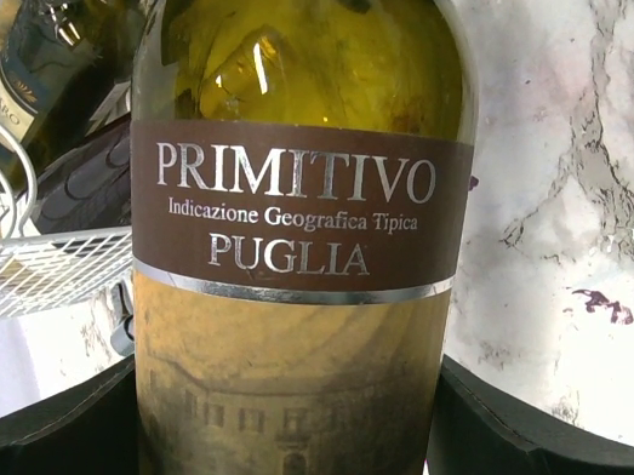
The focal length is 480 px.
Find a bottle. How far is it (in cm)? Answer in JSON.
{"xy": [303, 130], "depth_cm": 7.4}
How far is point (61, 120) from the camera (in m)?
0.337
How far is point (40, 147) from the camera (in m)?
0.349
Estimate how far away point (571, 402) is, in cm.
22.4
